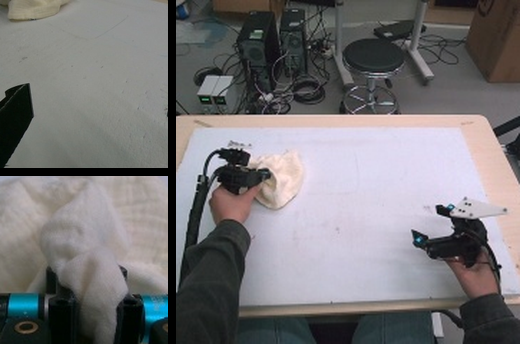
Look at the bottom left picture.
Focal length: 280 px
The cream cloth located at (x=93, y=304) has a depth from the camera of 87 mm.
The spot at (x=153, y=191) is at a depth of 177 mm.
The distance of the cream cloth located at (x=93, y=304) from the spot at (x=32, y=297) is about 19 mm.
